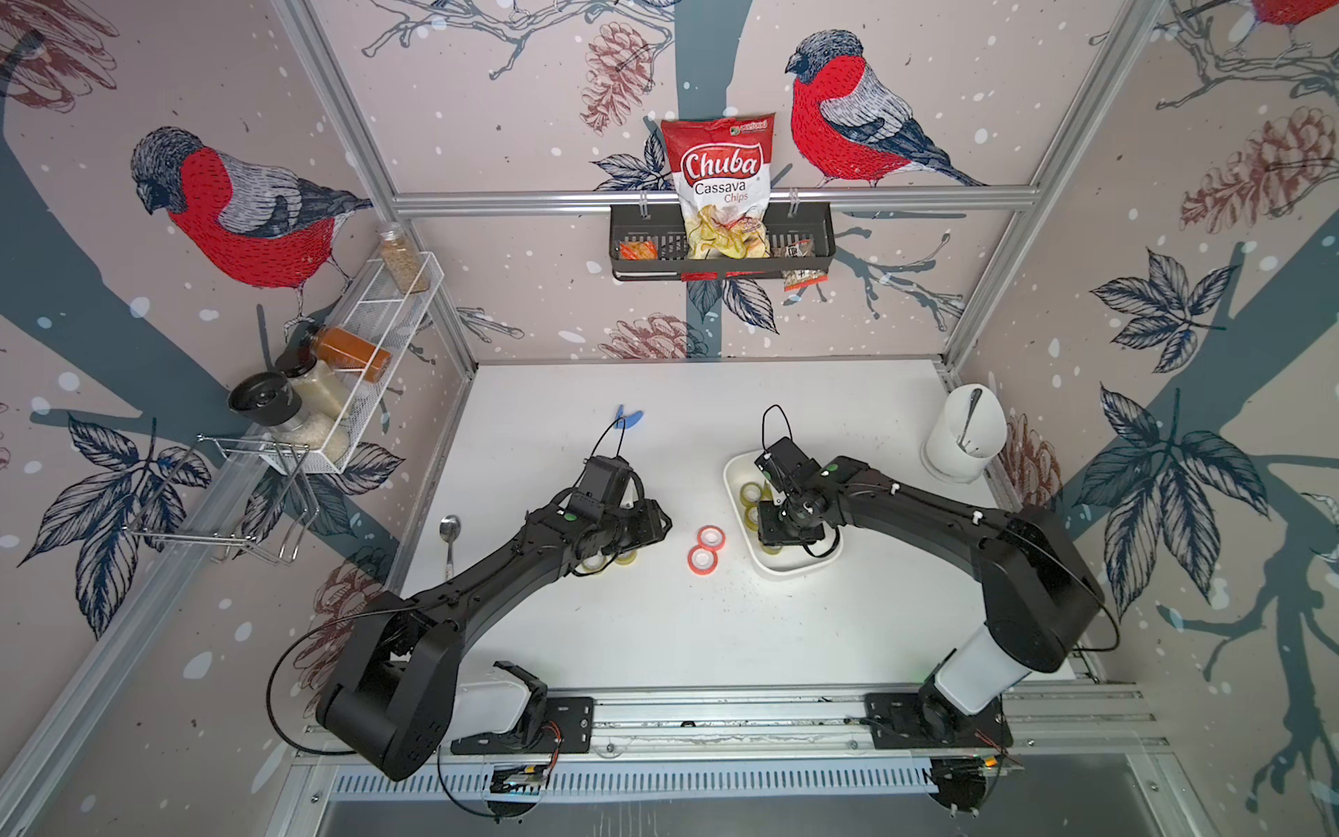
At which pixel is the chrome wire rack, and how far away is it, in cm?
(231, 496), 59.0 cm
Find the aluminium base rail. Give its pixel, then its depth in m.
(1045, 723), 0.754 m
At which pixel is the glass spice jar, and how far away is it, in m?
(403, 265), 0.865 m
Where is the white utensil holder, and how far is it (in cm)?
(970, 429), 97.4 cm
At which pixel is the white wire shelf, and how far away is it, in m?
(361, 353), 0.733 m
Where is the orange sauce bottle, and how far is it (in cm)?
(337, 349), 72.2 cm
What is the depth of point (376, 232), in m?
0.84
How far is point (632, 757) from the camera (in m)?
0.72
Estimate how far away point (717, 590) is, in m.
0.88
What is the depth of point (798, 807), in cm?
69.9
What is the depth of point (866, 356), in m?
1.27
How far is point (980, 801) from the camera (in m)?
0.70
